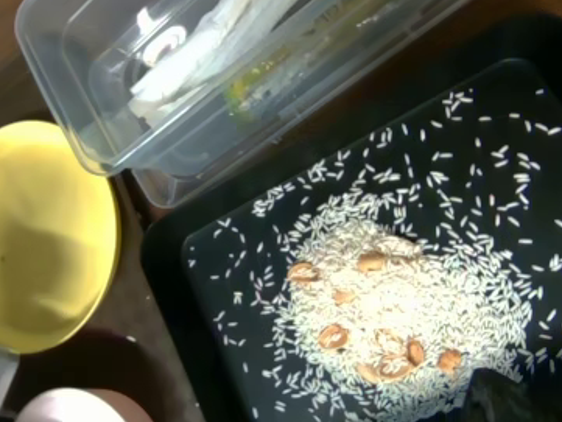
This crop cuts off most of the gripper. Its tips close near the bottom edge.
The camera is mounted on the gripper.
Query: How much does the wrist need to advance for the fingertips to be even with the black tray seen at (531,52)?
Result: ~21.8cm
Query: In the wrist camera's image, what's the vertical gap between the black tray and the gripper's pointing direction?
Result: 4.4cm up
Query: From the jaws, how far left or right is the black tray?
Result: 17.6cm to the right
